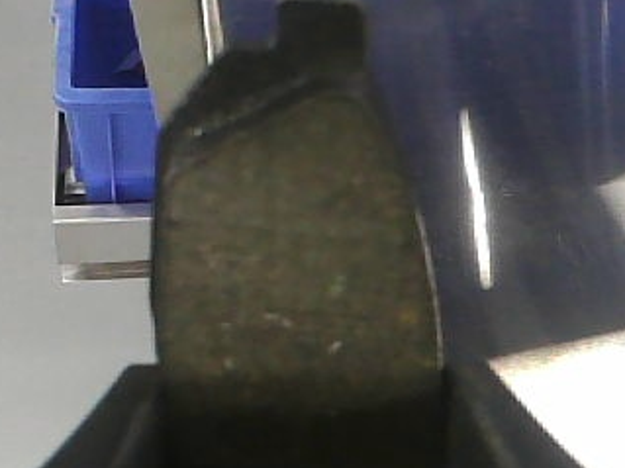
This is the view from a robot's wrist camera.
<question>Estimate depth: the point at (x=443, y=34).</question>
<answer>roughly 46.0 cm</answer>
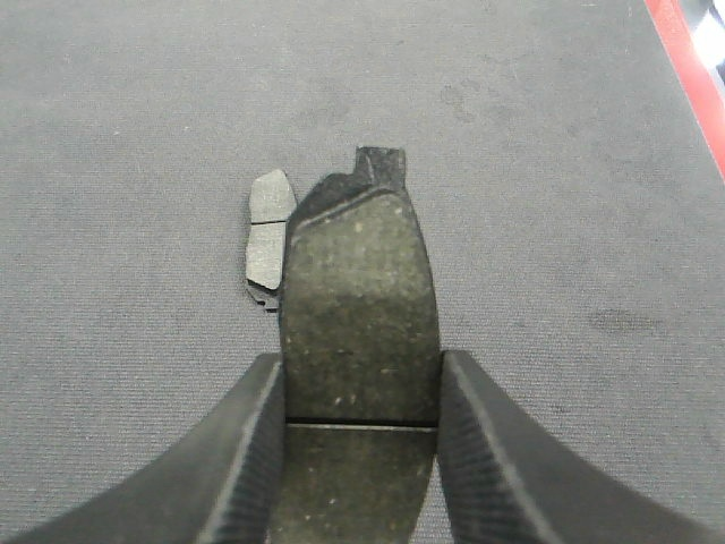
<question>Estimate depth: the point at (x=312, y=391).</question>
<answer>roughly 11.6 cm</answer>
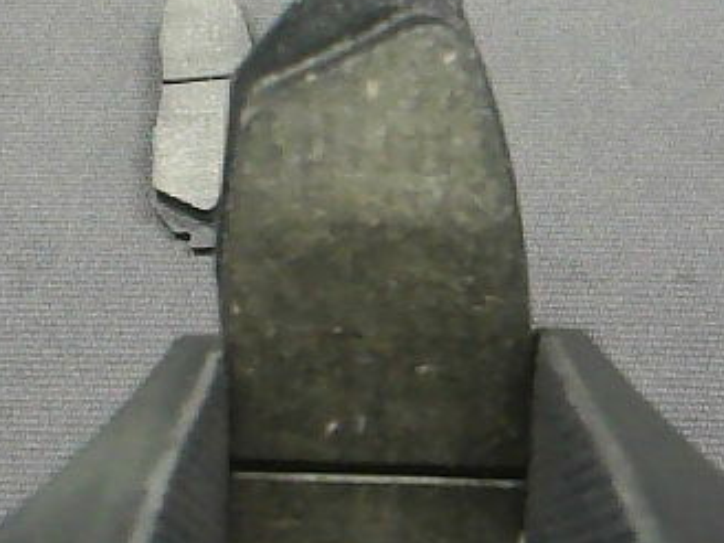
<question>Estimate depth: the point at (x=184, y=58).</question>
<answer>roughly 38.5 cm</answer>
